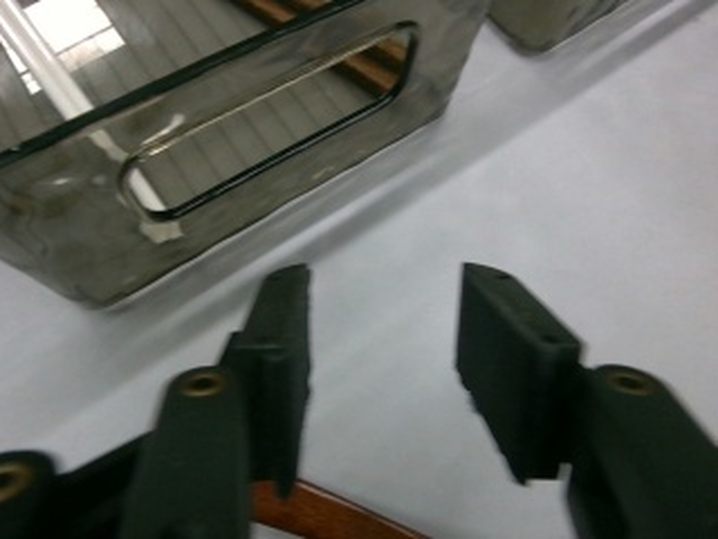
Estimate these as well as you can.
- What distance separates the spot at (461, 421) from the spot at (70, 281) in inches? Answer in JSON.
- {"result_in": 4.7}
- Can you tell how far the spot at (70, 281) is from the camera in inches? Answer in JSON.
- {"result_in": 4.9}
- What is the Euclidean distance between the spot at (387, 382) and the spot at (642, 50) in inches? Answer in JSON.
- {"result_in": 7.0}
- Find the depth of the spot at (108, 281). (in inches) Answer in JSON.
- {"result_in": 5.3}
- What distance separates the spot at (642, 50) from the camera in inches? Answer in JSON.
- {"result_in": 8.1}
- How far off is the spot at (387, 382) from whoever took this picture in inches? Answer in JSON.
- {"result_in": 6.0}
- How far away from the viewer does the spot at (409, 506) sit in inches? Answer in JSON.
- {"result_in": 5.5}
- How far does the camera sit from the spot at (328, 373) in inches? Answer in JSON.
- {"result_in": 5.9}
